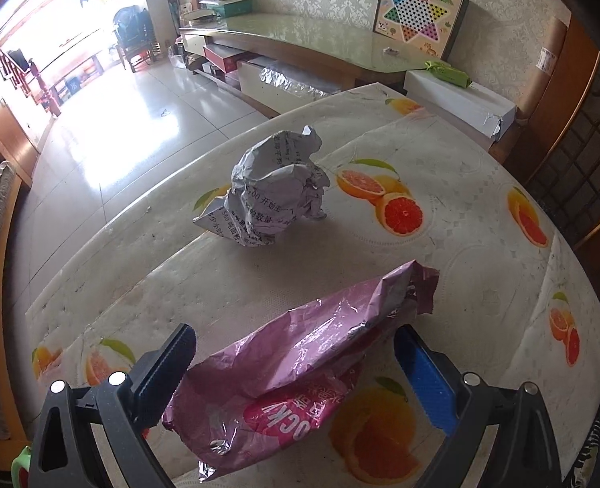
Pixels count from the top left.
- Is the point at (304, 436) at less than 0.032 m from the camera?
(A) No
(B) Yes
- (A) No
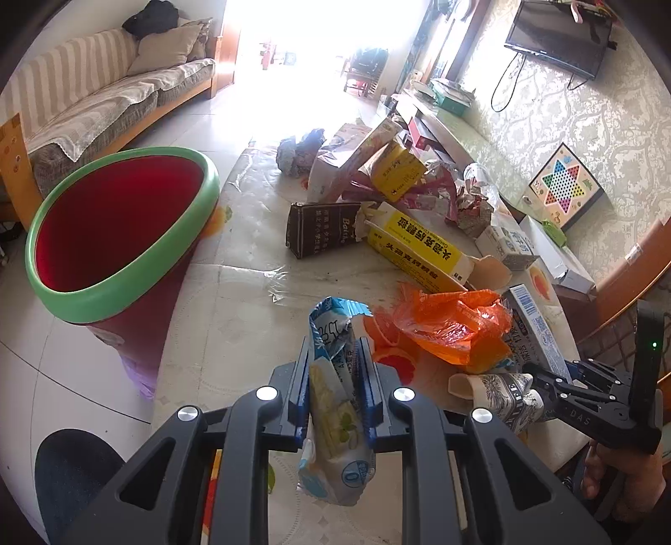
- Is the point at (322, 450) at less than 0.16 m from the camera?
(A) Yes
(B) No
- (A) Yes
